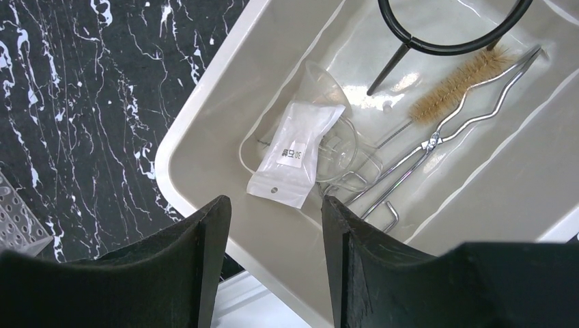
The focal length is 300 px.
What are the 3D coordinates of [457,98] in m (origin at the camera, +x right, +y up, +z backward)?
(0.155, 0.063, -0.272)

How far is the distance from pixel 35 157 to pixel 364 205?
1.459 ft

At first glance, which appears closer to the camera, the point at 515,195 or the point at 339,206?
the point at 339,206

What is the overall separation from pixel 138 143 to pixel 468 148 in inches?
14.43

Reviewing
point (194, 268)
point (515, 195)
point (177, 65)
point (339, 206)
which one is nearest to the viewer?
point (194, 268)

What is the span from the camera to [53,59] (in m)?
0.375

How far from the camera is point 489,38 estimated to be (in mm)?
161

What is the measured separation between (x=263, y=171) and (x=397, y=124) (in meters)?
0.144

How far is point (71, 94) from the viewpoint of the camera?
1.237 ft

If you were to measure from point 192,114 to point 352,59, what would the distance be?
0.179 meters

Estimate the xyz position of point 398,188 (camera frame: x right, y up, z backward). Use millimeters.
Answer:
(111, -22, -303)

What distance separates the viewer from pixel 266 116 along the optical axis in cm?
28.6

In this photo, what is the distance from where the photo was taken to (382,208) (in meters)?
0.311

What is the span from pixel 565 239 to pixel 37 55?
552 millimetres

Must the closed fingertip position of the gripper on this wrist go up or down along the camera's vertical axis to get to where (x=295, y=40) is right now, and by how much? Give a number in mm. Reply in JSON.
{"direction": "up", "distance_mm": 116}

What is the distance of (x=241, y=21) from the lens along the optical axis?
0.561ft

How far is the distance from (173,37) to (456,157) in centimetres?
32.8

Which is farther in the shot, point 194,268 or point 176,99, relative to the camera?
point 176,99

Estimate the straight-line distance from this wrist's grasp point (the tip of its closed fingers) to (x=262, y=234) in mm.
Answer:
83

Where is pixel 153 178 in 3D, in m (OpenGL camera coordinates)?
(-0.170, -0.015, -0.369)

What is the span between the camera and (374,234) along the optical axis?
0.091 m

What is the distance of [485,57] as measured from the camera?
0.845 feet

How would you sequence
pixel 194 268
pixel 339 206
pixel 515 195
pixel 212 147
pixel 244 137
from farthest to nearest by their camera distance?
pixel 244 137, pixel 212 147, pixel 515 195, pixel 339 206, pixel 194 268

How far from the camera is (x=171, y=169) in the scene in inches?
7.75

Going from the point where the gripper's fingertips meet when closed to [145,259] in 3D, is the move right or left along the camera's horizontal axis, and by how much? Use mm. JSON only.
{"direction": "left", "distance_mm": 26}

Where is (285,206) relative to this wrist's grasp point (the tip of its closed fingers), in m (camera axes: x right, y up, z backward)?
(0.003, -0.020, -0.131)

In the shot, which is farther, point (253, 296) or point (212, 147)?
point (253, 296)
